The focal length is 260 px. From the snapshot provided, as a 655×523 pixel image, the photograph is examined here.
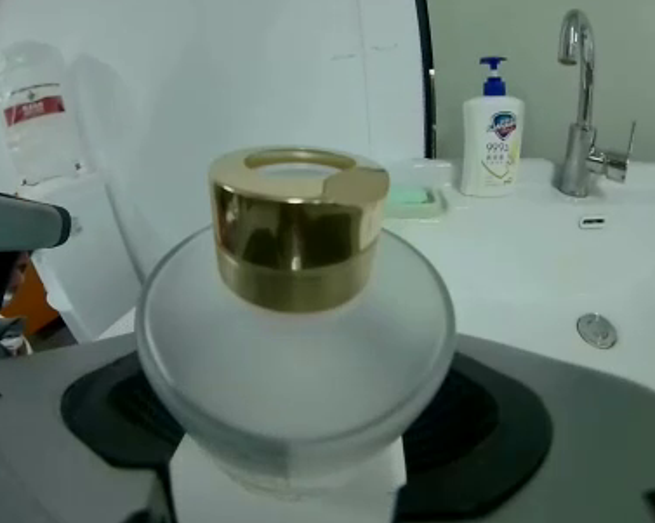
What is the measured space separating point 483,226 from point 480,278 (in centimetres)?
7.4

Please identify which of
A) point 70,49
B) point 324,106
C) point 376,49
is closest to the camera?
point 376,49

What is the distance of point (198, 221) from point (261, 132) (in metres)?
0.339

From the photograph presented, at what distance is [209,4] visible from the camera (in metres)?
0.349

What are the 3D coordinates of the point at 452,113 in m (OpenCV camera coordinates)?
(0.277, -0.299, 0.479)

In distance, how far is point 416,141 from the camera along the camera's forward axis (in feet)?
1.371

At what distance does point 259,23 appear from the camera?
0.358 metres

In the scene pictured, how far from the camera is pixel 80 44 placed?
0.461m

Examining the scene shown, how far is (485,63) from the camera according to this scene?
0.281 metres

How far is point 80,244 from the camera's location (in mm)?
674

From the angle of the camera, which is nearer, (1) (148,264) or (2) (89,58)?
(2) (89,58)

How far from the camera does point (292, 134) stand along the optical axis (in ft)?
1.544

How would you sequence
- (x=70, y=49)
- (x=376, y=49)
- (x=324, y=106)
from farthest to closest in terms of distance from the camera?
(x=70, y=49)
(x=324, y=106)
(x=376, y=49)

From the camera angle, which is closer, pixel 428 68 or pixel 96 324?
pixel 428 68

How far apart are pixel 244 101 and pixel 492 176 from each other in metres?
0.482

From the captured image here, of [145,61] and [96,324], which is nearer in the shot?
[145,61]

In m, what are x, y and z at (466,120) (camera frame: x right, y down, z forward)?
(0.207, -0.191, 0.323)

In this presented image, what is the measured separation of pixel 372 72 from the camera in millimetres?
369

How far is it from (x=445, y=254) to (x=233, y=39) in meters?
0.561

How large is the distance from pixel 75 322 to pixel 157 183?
63.8 centimetres

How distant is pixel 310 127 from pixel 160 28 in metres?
0.484

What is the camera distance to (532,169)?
38.6 cm

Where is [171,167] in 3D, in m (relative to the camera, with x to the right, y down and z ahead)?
(-0.432, -0.245, 0.613)
